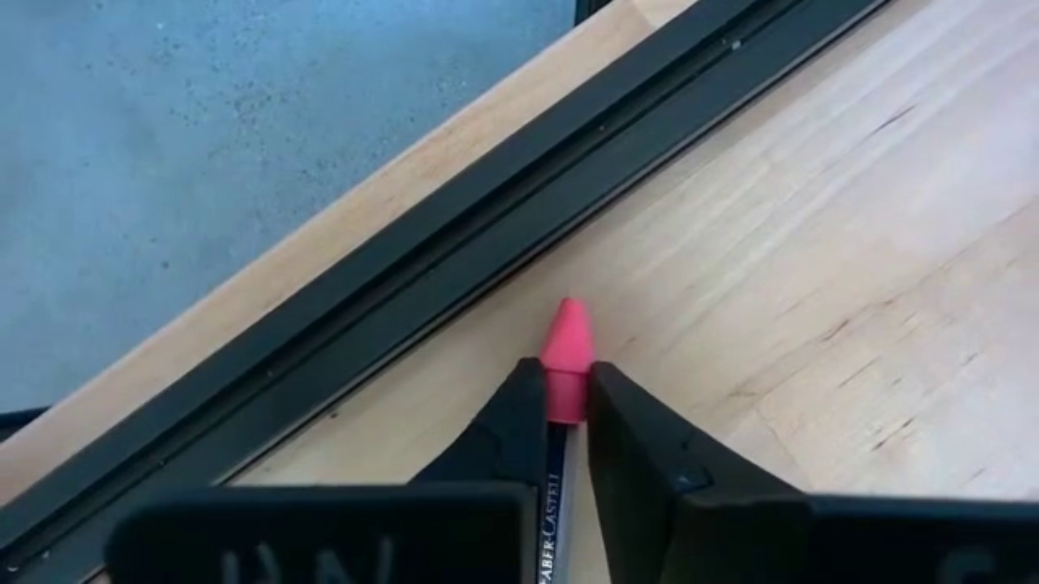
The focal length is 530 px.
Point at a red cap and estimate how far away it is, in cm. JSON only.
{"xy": [569, 356], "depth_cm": 10.4}
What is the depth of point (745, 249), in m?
0.110
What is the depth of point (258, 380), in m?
0.103
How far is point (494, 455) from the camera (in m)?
0.066
